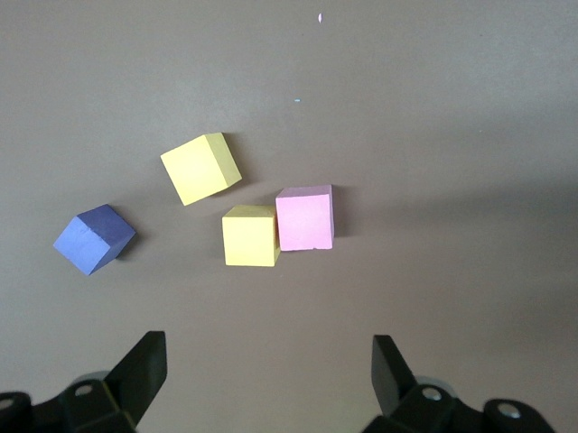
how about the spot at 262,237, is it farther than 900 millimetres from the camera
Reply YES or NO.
NO.
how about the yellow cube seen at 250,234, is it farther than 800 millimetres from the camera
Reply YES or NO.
NO.
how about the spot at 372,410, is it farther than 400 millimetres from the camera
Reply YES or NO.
YES.
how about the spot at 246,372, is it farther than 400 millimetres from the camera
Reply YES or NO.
YES.
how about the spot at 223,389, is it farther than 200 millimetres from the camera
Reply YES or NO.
YES.
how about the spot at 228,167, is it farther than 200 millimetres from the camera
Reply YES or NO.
YES.
